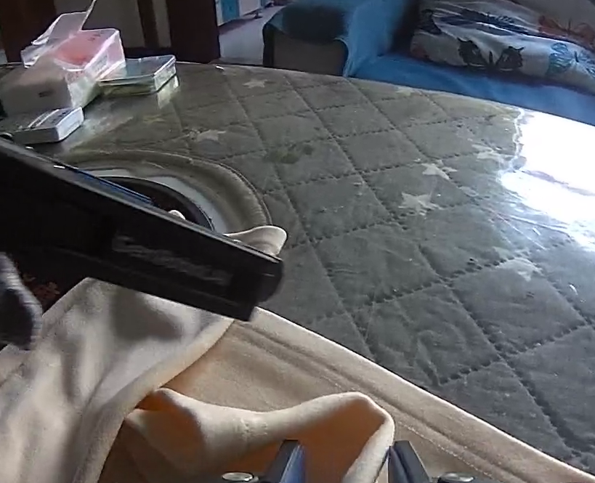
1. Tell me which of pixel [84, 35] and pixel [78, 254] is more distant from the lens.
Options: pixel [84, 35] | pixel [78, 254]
pixel [84, 35]
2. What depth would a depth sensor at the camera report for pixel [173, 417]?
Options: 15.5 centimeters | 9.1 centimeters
15.5 centimeters
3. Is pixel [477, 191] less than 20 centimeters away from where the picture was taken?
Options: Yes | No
No
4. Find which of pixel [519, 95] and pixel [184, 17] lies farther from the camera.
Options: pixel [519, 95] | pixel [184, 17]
pixel [184, 17]
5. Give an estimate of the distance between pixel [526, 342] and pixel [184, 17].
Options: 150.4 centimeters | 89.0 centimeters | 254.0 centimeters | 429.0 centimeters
254.0 centimeters
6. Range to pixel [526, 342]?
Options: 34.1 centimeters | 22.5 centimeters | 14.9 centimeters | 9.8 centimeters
22.5 centimeters
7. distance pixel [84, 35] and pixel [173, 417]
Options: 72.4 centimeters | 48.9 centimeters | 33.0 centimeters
48.9 centimeters
